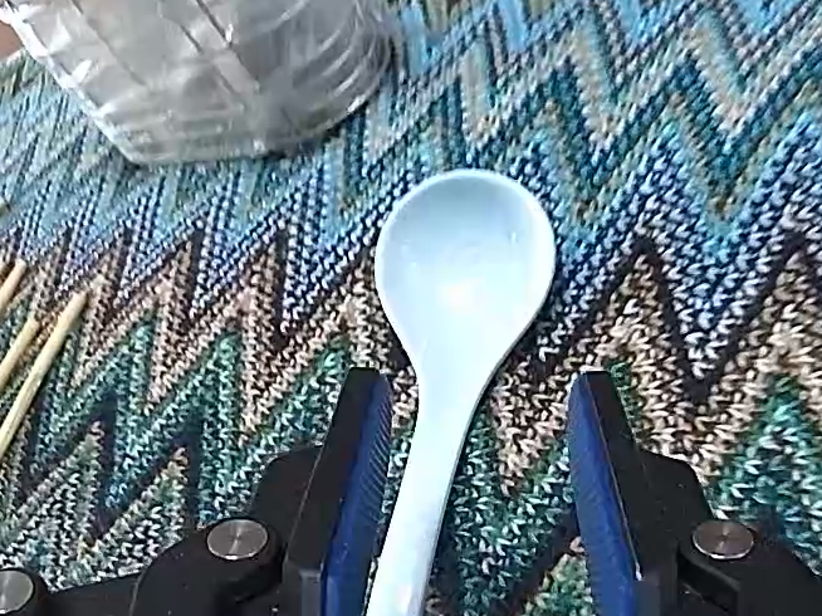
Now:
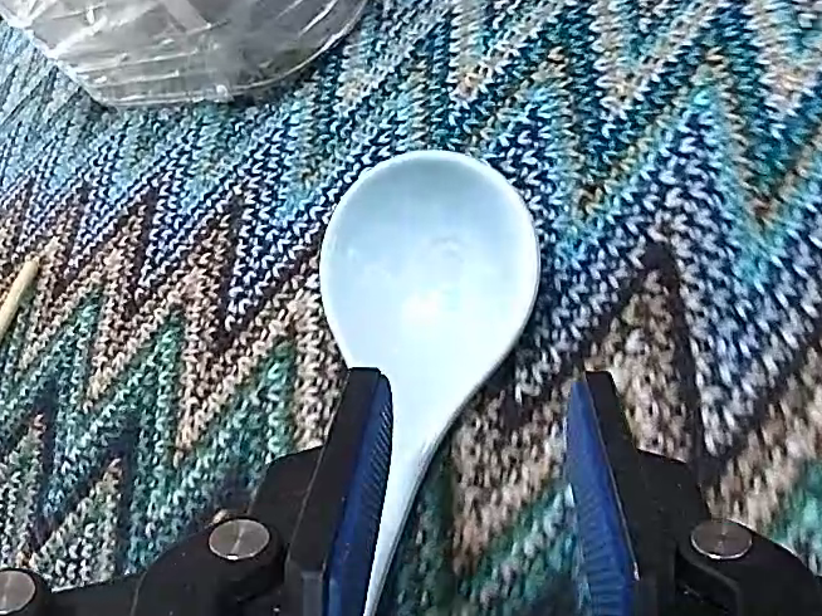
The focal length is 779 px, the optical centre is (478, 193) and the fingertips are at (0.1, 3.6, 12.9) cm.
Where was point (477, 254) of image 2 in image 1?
[502, 250]
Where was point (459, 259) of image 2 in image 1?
[482, 259]
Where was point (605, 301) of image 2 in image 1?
[605, 280]
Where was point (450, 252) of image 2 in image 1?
[475, 253]
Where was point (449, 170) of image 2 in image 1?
[478, 186]
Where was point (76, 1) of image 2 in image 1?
[134, 62]
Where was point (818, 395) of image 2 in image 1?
[776, 327]
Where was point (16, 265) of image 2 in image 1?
[61, 301]
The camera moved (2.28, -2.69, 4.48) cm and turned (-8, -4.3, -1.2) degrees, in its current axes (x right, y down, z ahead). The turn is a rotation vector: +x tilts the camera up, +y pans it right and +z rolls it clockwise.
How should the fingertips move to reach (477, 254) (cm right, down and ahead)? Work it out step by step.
Match in image 1: (502, 250)
Lens distortion: small
Corrected for the turn = (502, 250) rotated by (8, 4.3, 1.2) degrees = (561, 142)
Disparity in y = 142 - 254 = -112 px
Pixels from centre = 142 - 193 = -51 px
Depth = (focal length * move down - pixels from centre * move ahead) / disparity = (779 * (-2.69) - (-51) * 4.48) / (-112) = (-2095.51 - (-228.48)) / (-112) = -1867.03 / (-112) = 16.7 cm
Right of the camera = (x - centre x) * depth / focal length = (477 - 478) * 16.7 / 779 = 0.0 cm
Down from the camera = (y - centre y) * depth / focal length = (254 - 193) * 16.7 / 779 = 1.3 cm
Offset = (right, down, depth) - fingertips = (0.0, 1.3, 16.7) - (0.1, 3.6, 12.9) = (-0.1, -2.3, 3.8) cm
Would the fingertips close on that exact spot? no
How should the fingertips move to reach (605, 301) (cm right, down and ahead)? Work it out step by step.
Match in image 1: (605, 280)
Lens distortion: small
Corrected for the turn = (605, 280) rotated by (8, 4.3, 1.2) degrees = (664, 175)
Disparity in y = 175 - 301 = -126 px
Pixels from centre = 175 - 193 = -18 px
Depth = (focal length * move down - pixels from centre * move ahead) / disparity = (779 * (-2.69) - (-18) * 4.48) / (-126) = (-2095.51 - (-80.64)) / (-126) = -2014.87 / (-126) = 16.0 cm
Right of the camera = (x - centre x) * depth / focal length = (605 - 478) * 16.0 / 779 = 2.6 cm
Down from the camera = (y - centre y) * depth / focal length = (301 - 193) * 16.0 / 779 = 2.2 cm
Offset = (right, down, depth) - fingertips = (2.6, 2.2, 16.0) - (0.1, 3.6, 12.9) = (2.5, -1.4, 3.1) cm
Would the fingertips close on that exact spot? no
